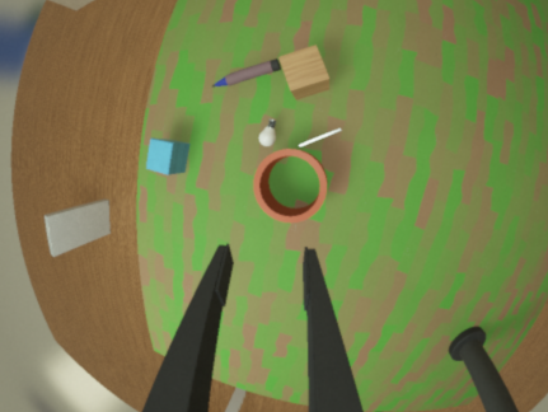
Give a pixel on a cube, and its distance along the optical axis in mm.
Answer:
[305,73], 248 mm

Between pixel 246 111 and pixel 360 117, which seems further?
pixel 246 111

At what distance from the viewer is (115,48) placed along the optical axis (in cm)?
110.7

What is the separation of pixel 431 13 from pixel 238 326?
0.662 meters

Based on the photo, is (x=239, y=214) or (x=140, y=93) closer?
(x=239, y=214)

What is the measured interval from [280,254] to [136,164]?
4.053 feet

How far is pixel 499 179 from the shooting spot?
249 millimetres

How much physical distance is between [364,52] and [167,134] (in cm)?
34.3

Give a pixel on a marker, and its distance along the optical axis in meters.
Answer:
[249, 73], 0.294 meters

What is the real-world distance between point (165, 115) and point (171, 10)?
4.175ft

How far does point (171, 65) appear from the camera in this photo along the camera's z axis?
33.6 centimetres

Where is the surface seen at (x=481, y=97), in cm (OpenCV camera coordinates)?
(32.1, -16.8, 23.0)

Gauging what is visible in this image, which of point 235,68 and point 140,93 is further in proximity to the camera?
point 140,93

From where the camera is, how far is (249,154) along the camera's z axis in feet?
1.106

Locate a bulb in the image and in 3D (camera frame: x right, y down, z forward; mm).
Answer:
(268, 134), at (-7, -96, 303)

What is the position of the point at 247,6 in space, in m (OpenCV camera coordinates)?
(-0.051, -0.328, 0.285)

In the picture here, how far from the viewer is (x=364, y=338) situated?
1.183 feet

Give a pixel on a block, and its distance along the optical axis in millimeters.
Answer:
(168,155), 316 millimeters

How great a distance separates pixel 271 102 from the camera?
313mm

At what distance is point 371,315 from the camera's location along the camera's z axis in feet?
1.140

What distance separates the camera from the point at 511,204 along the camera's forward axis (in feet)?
0.813
